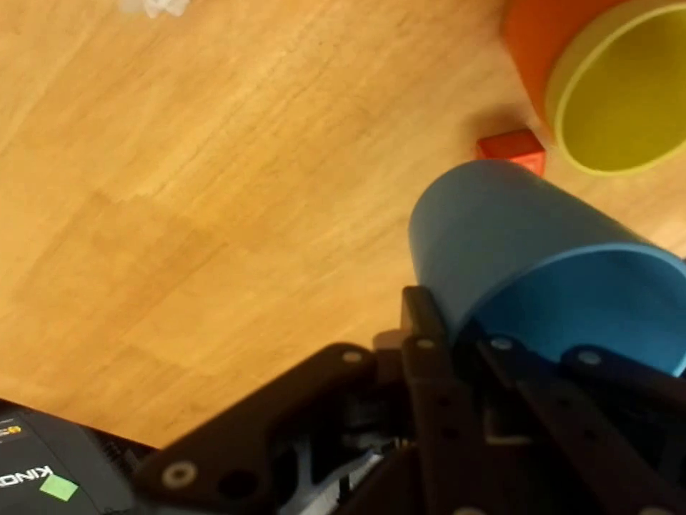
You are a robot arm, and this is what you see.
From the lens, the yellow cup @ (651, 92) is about 26 centimetres away.
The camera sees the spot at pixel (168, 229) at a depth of 38 centimetres.
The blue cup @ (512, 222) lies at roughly 15 centimetres from the camera.
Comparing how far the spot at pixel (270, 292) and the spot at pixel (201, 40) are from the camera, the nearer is the spot at pixel (201, 40).
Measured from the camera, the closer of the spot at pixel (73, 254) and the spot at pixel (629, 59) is the spot at pixel (629, 59).
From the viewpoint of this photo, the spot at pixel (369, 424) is 12 centimetres away.
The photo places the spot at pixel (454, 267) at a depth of 16 centimetres.
